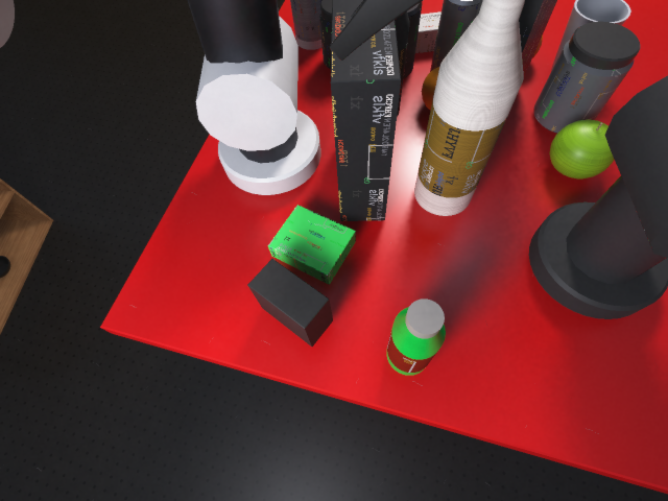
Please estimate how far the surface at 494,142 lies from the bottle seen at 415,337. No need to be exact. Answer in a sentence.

It's about 225 mm.

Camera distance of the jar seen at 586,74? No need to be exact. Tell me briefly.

Roughly 477 mm from the viewpoint.

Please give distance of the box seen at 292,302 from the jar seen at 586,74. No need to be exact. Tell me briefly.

~449 mm

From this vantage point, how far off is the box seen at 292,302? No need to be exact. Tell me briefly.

388 mm from the camera.

